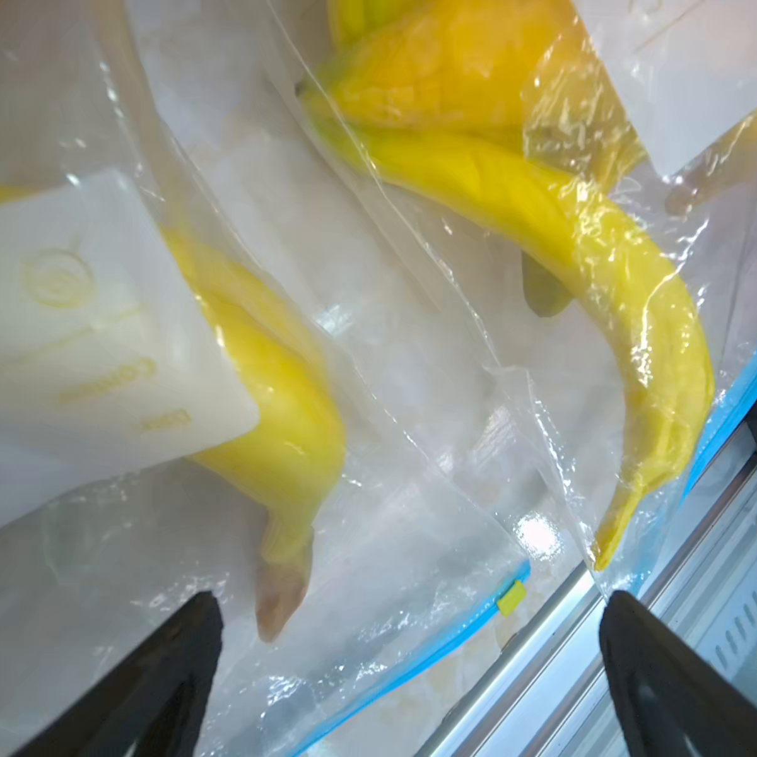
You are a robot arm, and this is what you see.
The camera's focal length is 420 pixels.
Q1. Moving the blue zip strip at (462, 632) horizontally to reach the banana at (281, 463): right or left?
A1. left

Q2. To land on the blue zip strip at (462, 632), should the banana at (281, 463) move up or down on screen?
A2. down

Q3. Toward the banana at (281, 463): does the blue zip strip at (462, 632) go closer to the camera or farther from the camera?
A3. closer

